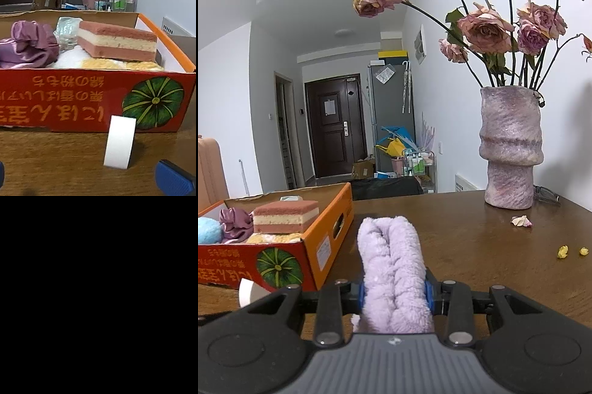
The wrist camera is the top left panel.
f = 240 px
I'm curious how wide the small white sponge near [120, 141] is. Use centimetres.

Looks like 2.1 cm.

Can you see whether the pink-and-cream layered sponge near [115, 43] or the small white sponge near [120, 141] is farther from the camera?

I think the pink-and-cream layered sponge.

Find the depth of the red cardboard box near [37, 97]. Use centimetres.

Roughly 20.3 cm.

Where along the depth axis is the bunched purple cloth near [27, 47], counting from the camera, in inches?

10.3 in.

